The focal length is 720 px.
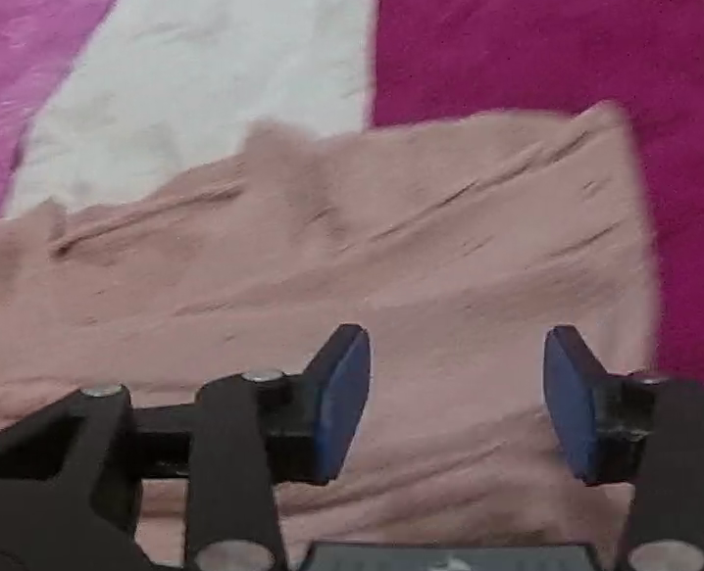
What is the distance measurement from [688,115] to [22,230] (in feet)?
1.221

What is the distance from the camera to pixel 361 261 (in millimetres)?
286

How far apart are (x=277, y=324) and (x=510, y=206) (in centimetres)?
9.9

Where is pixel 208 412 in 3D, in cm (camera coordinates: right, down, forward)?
(-1.8, 1.6, 9.2)

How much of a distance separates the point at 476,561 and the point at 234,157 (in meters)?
0.332

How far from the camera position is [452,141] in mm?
305

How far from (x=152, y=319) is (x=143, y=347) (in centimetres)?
1.5

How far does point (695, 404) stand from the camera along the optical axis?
0.283ft

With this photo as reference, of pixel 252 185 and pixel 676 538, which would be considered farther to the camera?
pixel 252 185

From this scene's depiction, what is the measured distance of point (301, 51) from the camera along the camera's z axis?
42.0cm

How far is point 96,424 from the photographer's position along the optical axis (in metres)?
0.086

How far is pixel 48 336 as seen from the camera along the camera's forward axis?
34.0 cm

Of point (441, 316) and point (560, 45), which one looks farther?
point (560, 45)

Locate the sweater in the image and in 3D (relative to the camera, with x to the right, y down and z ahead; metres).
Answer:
(357, 244), at (0.002, -0.016, 0.294)

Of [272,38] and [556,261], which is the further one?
[272,38]

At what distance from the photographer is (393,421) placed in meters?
0.229

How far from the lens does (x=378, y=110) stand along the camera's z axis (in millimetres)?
354

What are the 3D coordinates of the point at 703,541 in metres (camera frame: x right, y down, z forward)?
(0.031, 0.025, 0.059)
